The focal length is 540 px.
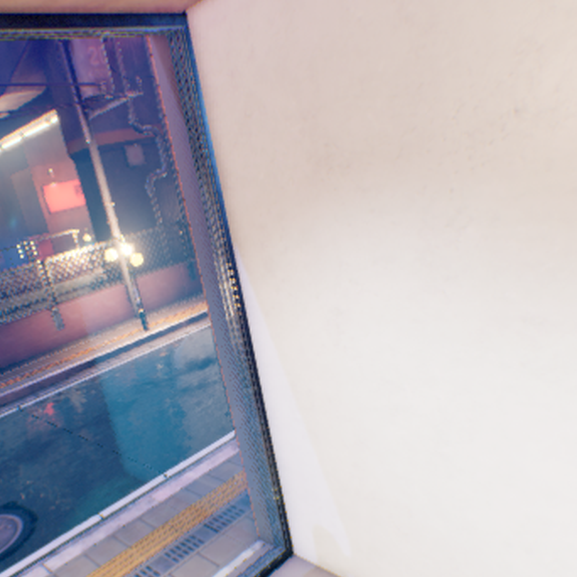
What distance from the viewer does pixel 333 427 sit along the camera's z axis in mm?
3841

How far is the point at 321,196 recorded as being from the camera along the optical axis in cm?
339

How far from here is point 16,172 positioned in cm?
3311

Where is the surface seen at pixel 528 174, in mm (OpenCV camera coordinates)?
(1025, -462, 2650)

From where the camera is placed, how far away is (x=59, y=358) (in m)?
12.5

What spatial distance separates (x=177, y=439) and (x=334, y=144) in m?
5.65

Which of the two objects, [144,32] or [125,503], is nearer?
[144,32]

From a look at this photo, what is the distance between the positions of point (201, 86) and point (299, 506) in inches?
128

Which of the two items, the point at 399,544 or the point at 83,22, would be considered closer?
the point at 83,22

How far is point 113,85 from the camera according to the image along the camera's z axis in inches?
519

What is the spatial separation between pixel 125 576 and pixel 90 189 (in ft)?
47.0

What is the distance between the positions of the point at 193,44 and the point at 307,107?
3.32 ft

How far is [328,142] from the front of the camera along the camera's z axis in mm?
3272

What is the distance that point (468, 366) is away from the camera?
10.0ft

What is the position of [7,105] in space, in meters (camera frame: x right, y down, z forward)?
(-9.57, -6.09, 18.44)

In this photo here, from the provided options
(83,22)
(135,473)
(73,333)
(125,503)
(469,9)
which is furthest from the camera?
(73,333)

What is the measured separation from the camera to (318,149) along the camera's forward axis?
3326 millimetres

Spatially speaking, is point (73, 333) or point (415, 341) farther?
point (73, 333)

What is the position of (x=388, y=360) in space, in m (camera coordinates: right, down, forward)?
(0.60, 0.46, 3.38)

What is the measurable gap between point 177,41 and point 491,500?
3.44m

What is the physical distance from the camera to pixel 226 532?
4.99 metres

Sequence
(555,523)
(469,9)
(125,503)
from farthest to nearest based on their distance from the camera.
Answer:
1. (125,503)
2. (555,523)
3. (469,9)

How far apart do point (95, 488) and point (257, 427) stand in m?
3.54
